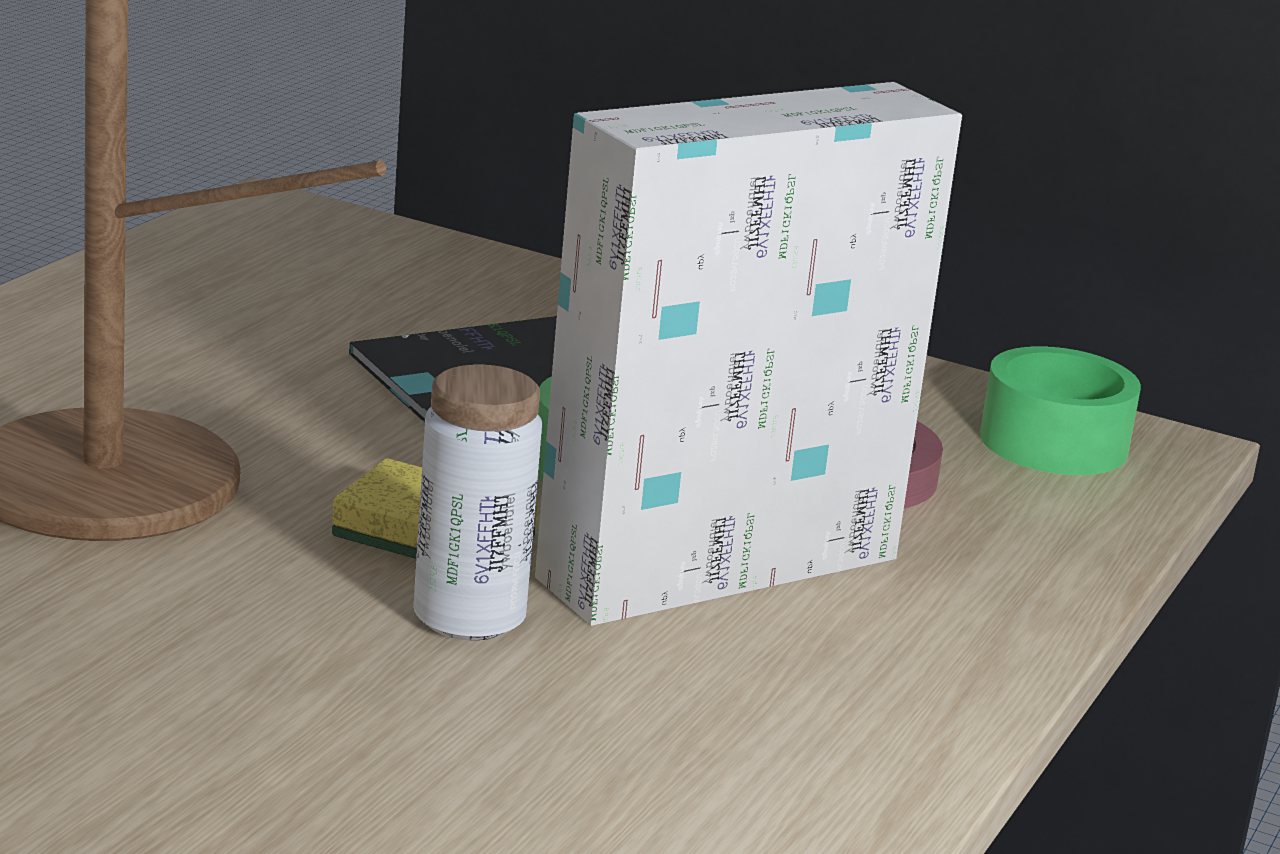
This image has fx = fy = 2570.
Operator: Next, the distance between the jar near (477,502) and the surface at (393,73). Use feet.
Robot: Approximately 13.3 feet.
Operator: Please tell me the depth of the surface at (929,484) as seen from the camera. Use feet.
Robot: Around 5.2 feet.
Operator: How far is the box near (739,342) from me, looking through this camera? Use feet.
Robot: 4.5 feet or so.
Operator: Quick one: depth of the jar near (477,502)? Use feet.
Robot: That's 4.3 feet.
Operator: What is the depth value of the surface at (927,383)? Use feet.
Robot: Close to 5.7 feet.
